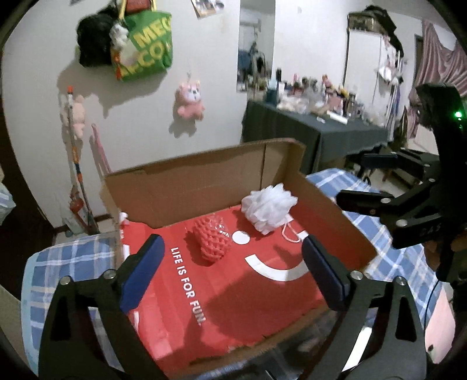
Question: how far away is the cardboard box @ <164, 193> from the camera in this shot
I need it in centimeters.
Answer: 28.7 cm, roughly.

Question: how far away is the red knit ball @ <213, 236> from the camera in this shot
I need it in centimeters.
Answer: 25.9 cm, roughly.

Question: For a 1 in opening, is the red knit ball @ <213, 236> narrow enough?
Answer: No.

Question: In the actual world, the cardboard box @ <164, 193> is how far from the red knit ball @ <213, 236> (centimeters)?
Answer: ~10.9 cm

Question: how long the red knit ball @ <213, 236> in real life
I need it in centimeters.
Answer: I'd say 6.9 cm.

